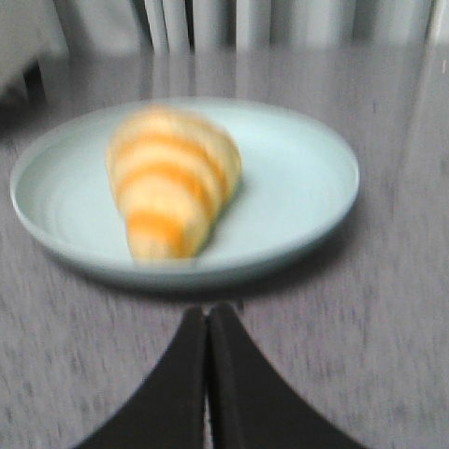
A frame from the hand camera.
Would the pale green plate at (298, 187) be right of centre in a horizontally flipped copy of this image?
No
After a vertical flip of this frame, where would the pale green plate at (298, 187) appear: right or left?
Right
